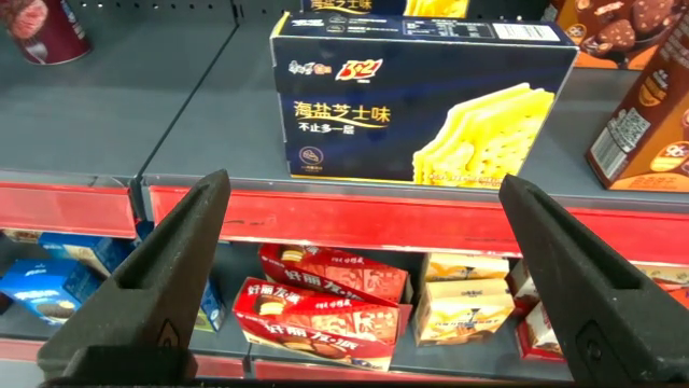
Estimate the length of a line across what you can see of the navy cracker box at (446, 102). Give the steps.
Physical span ≈ 15.2 cm
Edge pixels: (278, 94), (550, 107)
Span in the image = √((550 - 278)² + (107 - 94)²) = 272 px
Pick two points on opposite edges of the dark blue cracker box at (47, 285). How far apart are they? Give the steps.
Physical span ≈ 8.9 cm
Edge pixels: (31, 310), (64, 260)
Span in the image = √((64 - 31)² + (310 - 260)²) = 60 px
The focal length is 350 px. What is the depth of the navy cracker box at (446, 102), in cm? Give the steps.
Depth = focal length × physical span / span in the image = 350 × 15.2 / 272 = 19.6 cm
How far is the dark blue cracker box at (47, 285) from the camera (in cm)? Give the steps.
Depth = focal length × physical span / span in the image = 350 × 8.9 / 60 = 51.9 cm
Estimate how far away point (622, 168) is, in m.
0.224
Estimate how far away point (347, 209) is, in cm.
24.4
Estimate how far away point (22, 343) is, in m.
0.571
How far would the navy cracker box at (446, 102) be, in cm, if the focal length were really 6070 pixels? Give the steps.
Depth = focal length × physical span / span in the image = 6070 × 15.2 / 272 = 339.2 cm
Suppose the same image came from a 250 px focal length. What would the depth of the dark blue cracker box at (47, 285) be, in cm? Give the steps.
Depth = focal length × physical span / span in the image = 250 × 8.9 / 60 = 37.1 cm
